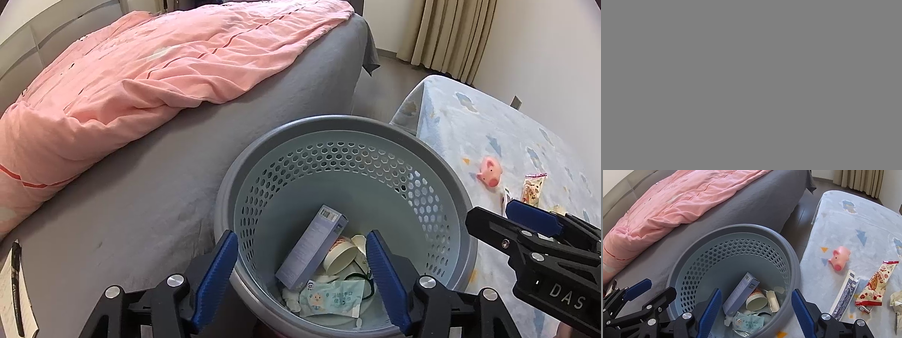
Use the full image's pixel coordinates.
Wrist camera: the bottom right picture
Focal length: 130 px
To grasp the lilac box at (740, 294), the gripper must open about 1.9 inches.
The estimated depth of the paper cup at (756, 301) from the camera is 15.0 inches.
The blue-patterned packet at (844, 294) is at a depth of 6.0 inches.
